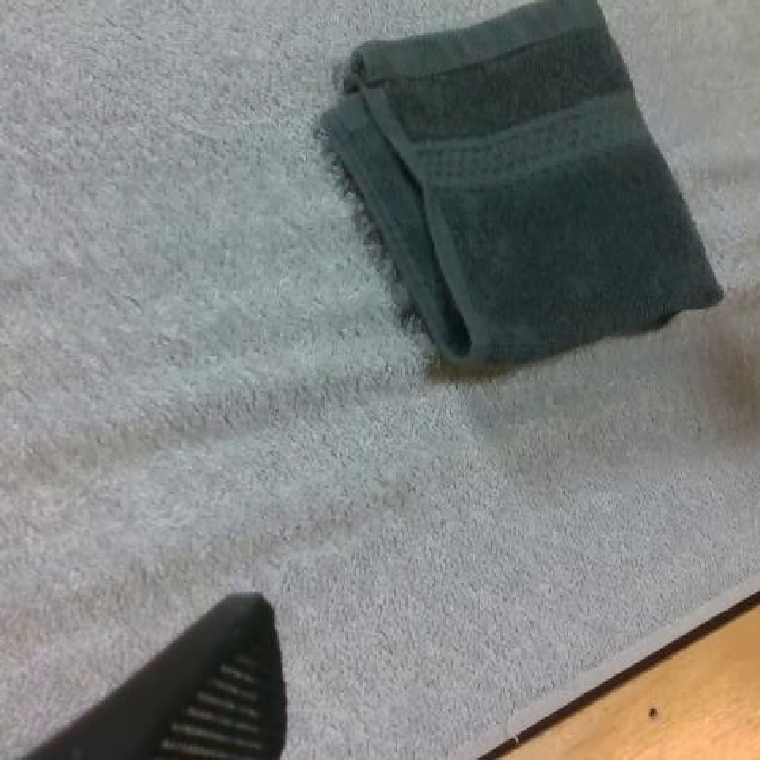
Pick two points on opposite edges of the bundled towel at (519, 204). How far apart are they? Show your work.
Physical span ≈ 14.7 cm
Edges: (446, 33), (579, 343)
Apparent span = √((579 - 446)² + (343 - 33)²) = 337 px
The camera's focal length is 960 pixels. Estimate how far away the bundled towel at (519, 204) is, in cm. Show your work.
Distance from the camera = focal length × physical span / apparent span = 960 × 14.7 / 337 = 41.9 cm
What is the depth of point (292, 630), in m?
0.33
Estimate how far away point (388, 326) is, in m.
0.38
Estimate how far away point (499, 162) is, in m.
0.43
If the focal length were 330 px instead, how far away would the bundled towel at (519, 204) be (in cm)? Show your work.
Distance from the camera = focal length × physical span / apparent span = 330 × 14.7 / 337 = 14.4 cm
